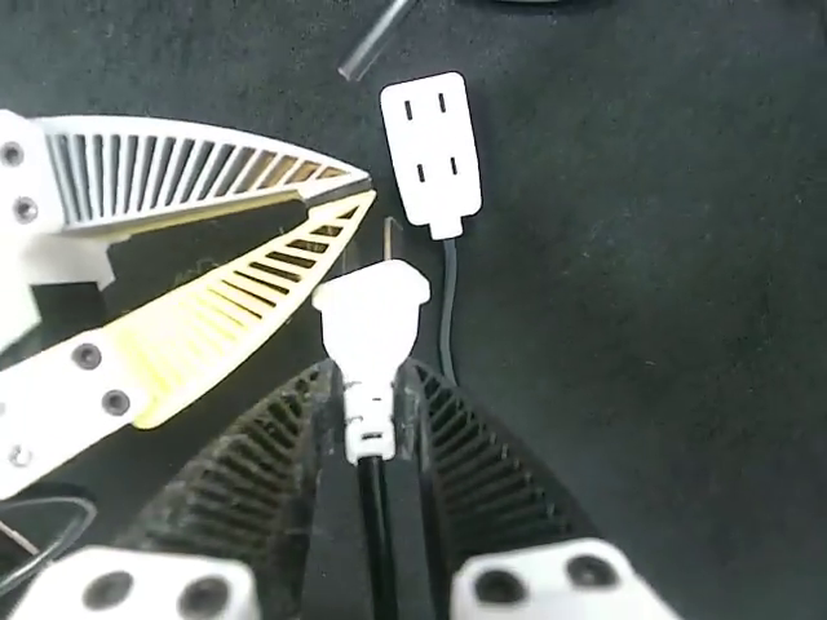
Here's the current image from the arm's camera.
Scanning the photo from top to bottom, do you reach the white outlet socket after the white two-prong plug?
no
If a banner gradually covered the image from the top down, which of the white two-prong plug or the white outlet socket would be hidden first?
the white outlet socket
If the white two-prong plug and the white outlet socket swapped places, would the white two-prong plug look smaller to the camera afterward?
yes
